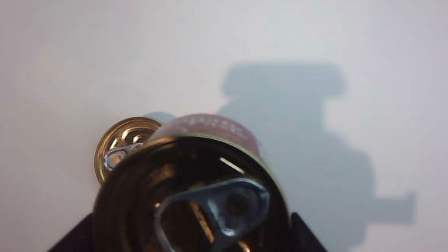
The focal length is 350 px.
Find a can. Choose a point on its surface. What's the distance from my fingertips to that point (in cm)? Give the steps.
Where the fingertips would meet: at (196, 226), depth ≈ 9.6 cm
Can: at (192, 205), depth ≈ 9.2 cm
Ahead = object depth - fingertip depth = 9.2 - 9.6 = -0.4 cm
Right of the fingertips ≈ -0.1 cm
Down from the fingertips ≈ -0.7 cm
Distance = √(ahead² + right² + down²) = √((-0.4)² + (-0.1)² + (-0.7)²) = 0.8 cm
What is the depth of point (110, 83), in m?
0.270
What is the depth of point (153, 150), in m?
0.092
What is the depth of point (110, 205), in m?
0.092
